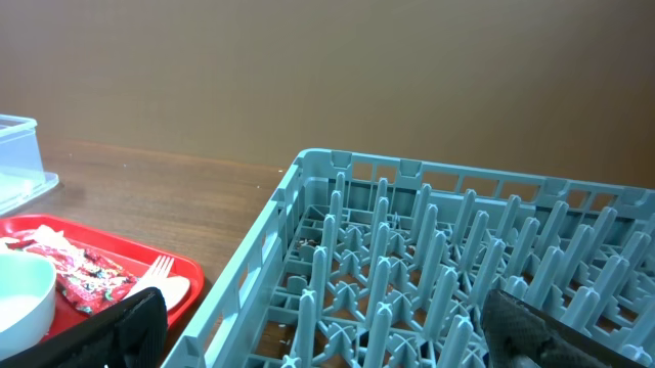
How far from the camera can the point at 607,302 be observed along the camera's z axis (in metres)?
0.339

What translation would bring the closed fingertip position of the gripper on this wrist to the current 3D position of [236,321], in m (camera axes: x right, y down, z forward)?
(-0.063, 0.066, 0.145)

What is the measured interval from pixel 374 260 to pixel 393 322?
0.239 feet

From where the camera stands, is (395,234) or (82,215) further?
(82,215)

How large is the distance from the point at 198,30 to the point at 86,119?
0.328 metres

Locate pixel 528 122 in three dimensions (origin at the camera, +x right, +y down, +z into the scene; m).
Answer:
(0.336, -0.100, 0.541)

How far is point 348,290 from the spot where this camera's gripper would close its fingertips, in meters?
0.240

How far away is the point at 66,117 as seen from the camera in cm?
69.2

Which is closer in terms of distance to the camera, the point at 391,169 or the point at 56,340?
the point at 56,340

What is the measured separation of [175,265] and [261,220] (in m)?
0.139

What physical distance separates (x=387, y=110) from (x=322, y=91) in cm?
11.7

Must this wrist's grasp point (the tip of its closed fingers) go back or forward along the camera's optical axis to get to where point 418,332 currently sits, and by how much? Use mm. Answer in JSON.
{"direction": "forward", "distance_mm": 218}

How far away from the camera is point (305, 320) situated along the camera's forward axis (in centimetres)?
24.5

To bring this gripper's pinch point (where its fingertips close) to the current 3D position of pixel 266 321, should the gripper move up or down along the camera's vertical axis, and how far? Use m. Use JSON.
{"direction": "down", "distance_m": 0.096}

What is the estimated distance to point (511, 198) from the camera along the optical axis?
1.416 feet

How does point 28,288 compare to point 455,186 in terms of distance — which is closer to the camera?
point 28,288

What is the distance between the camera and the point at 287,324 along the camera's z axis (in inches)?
12.36

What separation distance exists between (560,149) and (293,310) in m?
0.517

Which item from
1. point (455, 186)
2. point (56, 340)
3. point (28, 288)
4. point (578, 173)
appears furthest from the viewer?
point (578, 173)

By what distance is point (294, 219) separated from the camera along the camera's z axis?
0.412 metres

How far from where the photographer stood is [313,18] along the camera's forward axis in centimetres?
53.4

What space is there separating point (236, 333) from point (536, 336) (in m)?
0.215

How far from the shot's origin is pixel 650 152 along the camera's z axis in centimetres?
53.0

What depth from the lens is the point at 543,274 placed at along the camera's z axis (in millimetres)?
327

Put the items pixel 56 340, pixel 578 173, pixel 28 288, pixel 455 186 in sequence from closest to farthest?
pixel 56 340 → pixel 28 288 → pixel 455 186 → pixel 578 173

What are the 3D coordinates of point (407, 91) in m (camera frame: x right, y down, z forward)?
(0.140, -0.153, 0.554)

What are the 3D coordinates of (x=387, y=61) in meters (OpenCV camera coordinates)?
(0.103, -0.198, 0.540)
